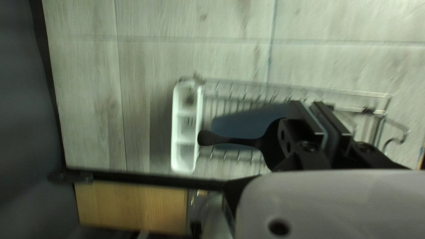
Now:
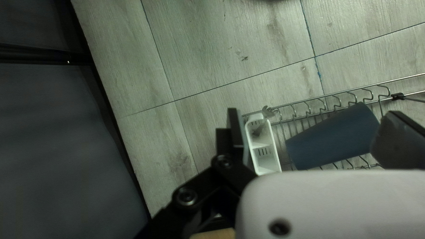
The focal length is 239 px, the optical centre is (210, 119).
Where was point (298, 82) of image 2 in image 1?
[248, 62]
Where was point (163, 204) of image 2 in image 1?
[80, 143]
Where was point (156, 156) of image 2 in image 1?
[84, 92]
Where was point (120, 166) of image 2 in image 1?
[40, 89]
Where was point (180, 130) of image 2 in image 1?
[115, 72]
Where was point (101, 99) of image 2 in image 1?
[35, 8]
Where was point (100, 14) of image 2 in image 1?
out of view
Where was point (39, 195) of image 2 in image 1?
out of view
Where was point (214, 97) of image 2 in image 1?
[160, 48]
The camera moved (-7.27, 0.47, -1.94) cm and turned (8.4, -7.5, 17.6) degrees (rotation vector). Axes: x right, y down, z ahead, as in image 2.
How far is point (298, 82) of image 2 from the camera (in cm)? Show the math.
Same point in image 1: (248, 62)
Lens distortion: small
Without the rotation = (248, 62) rotated by (-8.4, 7.5, -17.6) degrees = (265, 83)
Parallax in x = 265 - 298 = -33 px
Pixels from centre = 265 - 210 = 55 px
Depth = (focal length × move right - pixels from centre × move ahead) / parallax = (239 × (-7.27) - 55 × (-1.94)) / (-33) = (-1737.53 - (-106.7)) / (-33) = -1630.83 / (-33) = 49.4 cm
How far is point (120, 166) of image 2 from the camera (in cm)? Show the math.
Same point in image 1: (40, 89)
Lens distortion: small
Without the rotation = (40, 89) rotated by (-8.4, 7.5, -17.6) degrees = (86, 169)
Parallax in x = 86 - 120 = -34 px
Pixels from centre = 86 - 210 = -124 px
Depth = (focal length × move right - pixels from centre × move ahead) / parallax = (239 × (-7.27) - (-124) × (-1.94)) / (-34) = (-1737.53 - 240.56) / (-34) = -1978.09 / (-34) = 58.2 cm
